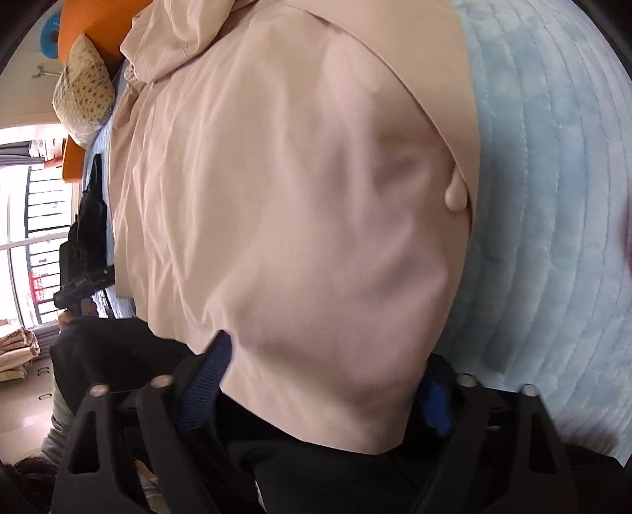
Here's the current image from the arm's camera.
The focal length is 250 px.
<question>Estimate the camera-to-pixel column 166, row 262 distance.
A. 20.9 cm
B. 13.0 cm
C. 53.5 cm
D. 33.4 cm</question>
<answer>A.</answer>
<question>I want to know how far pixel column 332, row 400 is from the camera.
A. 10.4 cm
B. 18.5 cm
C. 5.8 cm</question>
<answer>A.</answer>
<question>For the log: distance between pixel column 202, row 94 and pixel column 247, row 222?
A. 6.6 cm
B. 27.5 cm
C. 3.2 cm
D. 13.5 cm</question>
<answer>D.</answer>
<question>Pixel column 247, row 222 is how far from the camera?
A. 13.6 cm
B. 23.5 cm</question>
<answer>A.</answer>
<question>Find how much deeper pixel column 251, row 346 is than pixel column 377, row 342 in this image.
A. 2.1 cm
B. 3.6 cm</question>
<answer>B.</answer>
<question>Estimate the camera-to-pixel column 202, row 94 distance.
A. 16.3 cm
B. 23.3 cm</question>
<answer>A.</answer>
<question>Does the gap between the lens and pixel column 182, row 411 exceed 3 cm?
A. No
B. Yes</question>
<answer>B.</answer>
